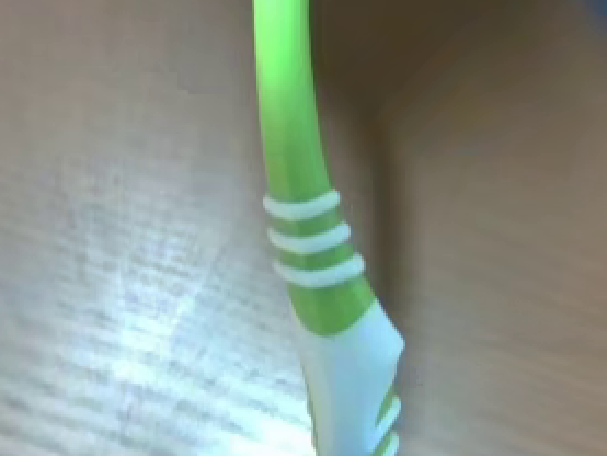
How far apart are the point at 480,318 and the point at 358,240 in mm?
33

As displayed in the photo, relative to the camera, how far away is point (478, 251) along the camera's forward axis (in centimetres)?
15.5

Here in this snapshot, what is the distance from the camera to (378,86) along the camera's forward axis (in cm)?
14.8

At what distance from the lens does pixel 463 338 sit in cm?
15.9

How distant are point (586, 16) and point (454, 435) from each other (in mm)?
97

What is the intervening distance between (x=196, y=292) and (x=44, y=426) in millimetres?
49

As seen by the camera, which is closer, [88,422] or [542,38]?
[542,38]

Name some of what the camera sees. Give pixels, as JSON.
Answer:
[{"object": "green-white toothbrush", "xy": [303, 204]}]

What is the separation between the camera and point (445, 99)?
14.8cm

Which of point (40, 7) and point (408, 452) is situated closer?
point (40, 7)

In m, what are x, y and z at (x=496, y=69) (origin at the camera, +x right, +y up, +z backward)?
(0.040, 0.033, -0.147)

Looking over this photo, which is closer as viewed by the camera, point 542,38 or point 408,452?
point 542,38

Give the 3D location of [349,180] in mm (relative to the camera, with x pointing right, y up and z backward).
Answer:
(10, 10, -152)

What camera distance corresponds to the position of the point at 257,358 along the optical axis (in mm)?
161

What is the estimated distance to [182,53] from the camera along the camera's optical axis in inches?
5.79

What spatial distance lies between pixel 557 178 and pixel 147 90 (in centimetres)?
8.8

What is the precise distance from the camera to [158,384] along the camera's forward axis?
16.3cm

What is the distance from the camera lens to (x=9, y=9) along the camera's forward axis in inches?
5.75
